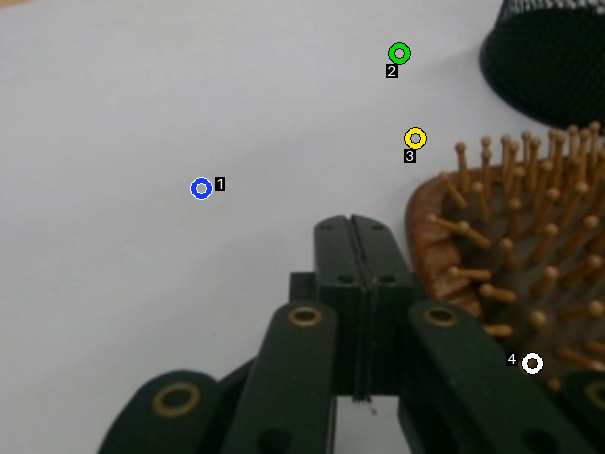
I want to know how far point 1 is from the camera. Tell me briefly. Looking through the camera, point 1 is about 6.1 inches away.
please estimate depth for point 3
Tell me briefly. The camera depth at point 3 is 6.5 inches.
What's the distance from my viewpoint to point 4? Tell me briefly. Measured from the camera, point 4 is 3.4 inches away.
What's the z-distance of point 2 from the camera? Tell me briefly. The distance from the camera to point 2 is 7.5 inches.
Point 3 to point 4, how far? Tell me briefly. Straight-line distance, point 3 to point 4: 3.9 inches.
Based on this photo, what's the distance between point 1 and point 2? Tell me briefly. Straight-line distance, point 1 to point 2: 4.5 inches.
